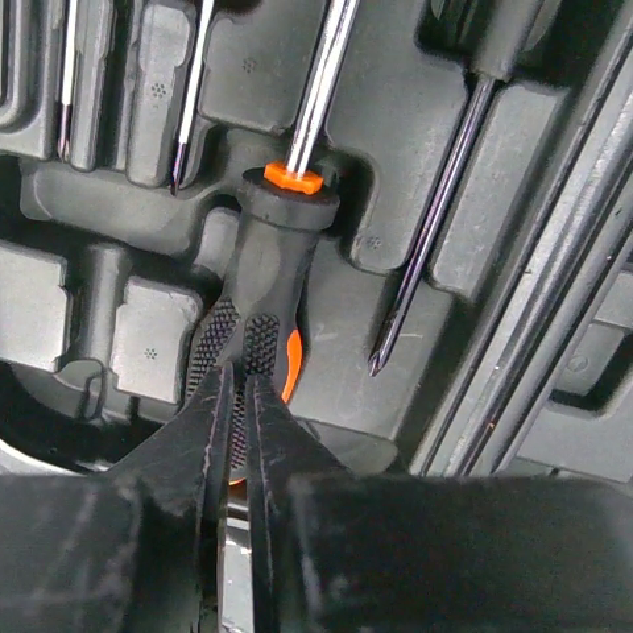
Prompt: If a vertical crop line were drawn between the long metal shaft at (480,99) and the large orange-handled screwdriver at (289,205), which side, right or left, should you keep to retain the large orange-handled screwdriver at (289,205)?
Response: Left

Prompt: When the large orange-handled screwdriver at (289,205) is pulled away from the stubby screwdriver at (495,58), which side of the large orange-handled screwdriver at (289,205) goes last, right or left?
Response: Right

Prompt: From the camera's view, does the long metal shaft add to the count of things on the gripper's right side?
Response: Yes

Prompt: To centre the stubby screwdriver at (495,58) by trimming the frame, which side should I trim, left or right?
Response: Left

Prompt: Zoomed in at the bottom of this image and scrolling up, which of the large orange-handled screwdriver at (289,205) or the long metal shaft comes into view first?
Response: The large orange-handled screwdriver

